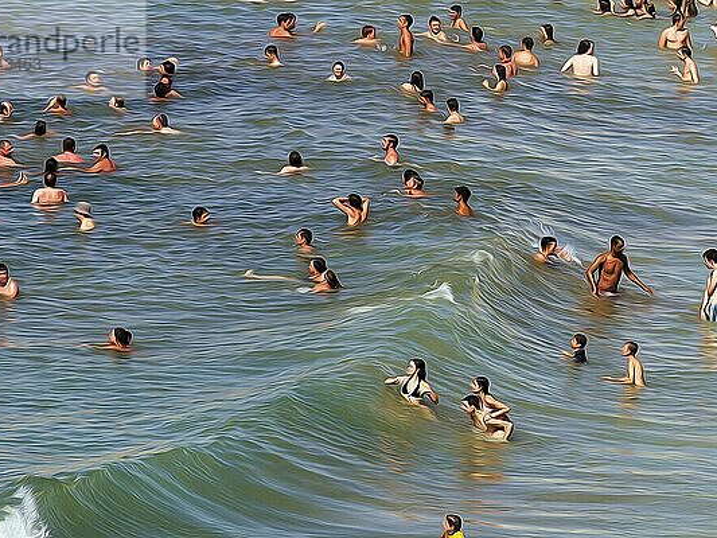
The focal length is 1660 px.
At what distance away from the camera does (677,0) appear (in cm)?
4156

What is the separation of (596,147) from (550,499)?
15752mm

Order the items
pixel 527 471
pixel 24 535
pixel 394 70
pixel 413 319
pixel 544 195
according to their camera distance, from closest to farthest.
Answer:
pixel 24 535 < pixel 527 471 < pixel 413 319 < pixel 544 195 < pixel 394 70

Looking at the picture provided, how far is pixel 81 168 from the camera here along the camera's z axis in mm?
29685

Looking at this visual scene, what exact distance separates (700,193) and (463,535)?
16.1 m

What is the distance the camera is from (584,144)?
33.0 m

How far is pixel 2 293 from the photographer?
24.1m

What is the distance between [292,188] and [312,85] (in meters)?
6.63

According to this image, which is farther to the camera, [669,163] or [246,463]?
[669,163]

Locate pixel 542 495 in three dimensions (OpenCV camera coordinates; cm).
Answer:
(202, 248, 1820)

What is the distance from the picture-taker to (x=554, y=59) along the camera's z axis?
38438mm

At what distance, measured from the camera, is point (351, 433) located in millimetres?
19937

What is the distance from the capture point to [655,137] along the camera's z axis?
33636 mm

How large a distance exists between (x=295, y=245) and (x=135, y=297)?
3.36 meters

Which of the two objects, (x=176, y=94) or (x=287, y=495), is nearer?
(x=287, y=495)

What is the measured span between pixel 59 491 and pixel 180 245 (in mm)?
10386

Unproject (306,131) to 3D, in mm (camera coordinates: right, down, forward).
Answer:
(-1032, -2711, 32681)

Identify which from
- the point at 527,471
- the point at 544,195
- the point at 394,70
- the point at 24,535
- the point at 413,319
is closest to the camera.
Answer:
the point at 24,535

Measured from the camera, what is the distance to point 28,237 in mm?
26574

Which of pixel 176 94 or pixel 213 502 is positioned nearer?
pixel 213 502

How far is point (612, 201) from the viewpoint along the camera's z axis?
29.9 m

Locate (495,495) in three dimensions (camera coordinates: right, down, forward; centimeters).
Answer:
(150, 248, 1817)

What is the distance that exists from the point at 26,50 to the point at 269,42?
5.55m
